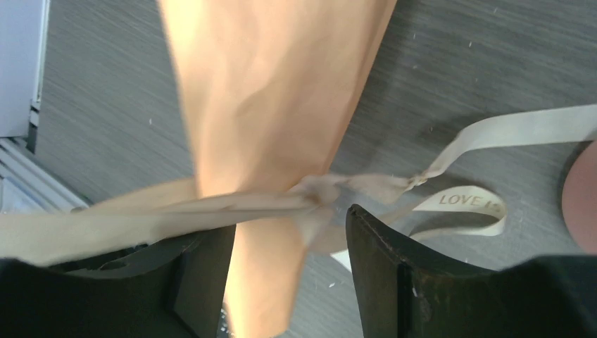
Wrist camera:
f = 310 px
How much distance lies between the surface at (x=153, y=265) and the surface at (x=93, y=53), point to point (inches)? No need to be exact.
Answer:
17 inches
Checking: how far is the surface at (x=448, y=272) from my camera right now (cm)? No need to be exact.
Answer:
7 centimetres
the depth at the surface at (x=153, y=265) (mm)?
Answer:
73 millimetres
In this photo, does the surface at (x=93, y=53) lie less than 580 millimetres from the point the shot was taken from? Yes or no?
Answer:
yes
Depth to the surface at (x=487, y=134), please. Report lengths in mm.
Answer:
244 millimetres
